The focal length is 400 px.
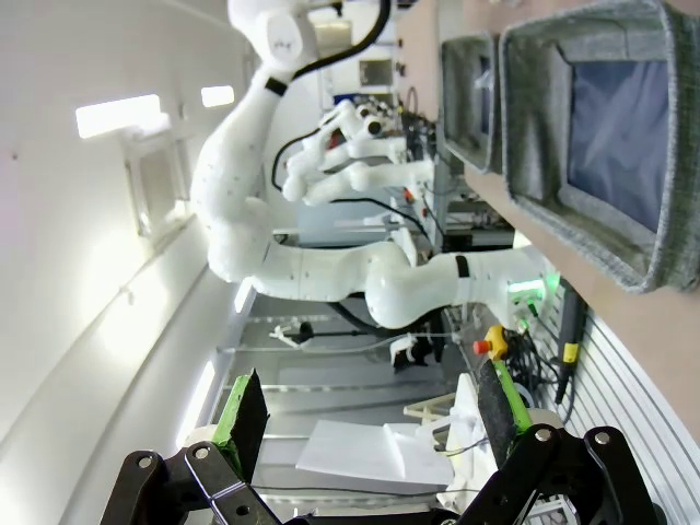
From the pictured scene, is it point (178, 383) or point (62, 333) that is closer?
point (62, 333)

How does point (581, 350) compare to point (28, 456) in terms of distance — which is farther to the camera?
point (28, 456)

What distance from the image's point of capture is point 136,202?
243.2 centimetres

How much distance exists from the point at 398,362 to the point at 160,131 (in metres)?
2.906

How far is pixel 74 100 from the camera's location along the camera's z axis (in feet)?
5.649

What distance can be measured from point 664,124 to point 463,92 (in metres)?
0.554

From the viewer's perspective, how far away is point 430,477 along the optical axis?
33.09 inches

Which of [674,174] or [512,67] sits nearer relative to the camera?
[674,174]

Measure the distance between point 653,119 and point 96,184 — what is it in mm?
2491

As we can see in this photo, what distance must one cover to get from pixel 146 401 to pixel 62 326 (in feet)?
3.116

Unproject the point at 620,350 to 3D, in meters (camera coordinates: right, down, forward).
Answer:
(0.439, 0.124, 0.531)

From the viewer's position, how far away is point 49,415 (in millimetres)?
1452

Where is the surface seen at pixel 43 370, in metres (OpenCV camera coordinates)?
(-1.440, 0.458, 1.463)

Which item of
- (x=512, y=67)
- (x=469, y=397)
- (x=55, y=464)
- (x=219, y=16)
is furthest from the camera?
(x=219, y=16)

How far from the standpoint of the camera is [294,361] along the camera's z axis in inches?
164.44

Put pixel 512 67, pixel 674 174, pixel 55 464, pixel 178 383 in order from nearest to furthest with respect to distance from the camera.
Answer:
pixel 674 174
pixel 512 67
pixel 55 464
pixel 178 383

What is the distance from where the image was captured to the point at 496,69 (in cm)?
47.7

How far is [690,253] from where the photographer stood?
214mm

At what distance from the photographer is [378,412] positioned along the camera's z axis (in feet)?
11.827

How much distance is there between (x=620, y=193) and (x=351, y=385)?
147.93 inches

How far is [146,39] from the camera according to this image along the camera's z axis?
244.9 cm

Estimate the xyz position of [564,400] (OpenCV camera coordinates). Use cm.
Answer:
(44.5, 26.1, 71.0)

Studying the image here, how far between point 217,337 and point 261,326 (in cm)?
77.6
